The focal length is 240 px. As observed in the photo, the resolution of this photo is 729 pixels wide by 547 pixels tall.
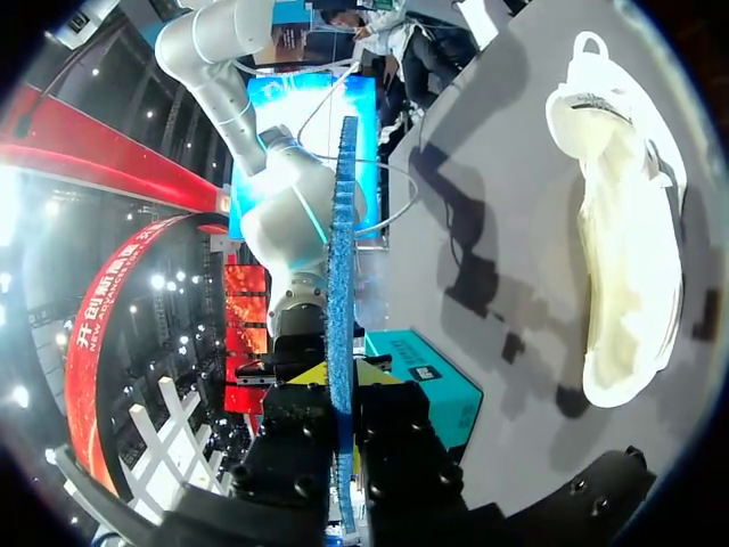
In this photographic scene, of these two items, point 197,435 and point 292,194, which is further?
point 197,435

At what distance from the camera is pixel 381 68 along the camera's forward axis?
269.1cm

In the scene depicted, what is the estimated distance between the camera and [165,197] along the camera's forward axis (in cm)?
344.3

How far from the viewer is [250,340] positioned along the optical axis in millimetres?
6275

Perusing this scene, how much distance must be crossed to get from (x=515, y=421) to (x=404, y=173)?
717 millimetres

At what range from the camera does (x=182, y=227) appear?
4.542m

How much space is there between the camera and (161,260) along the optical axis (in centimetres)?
394.3

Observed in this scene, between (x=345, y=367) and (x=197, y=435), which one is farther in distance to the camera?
(x=197, y=435)

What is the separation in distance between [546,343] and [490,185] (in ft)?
0.841

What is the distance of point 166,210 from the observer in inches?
155.60

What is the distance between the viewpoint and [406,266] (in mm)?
748

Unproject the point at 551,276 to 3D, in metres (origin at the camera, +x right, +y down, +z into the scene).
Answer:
(0.235, 0.004, 0.221)

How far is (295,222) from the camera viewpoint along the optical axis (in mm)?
304

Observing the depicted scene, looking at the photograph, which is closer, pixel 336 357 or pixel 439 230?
pixel 336 357

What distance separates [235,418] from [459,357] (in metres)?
8.047

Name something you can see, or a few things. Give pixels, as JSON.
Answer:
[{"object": "insole", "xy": [338, 284]}, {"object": "white shoe", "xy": [622, 251]}]

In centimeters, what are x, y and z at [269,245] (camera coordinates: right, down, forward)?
(-11.4, -3.6, 29.9)

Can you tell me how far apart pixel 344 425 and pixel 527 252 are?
312mm
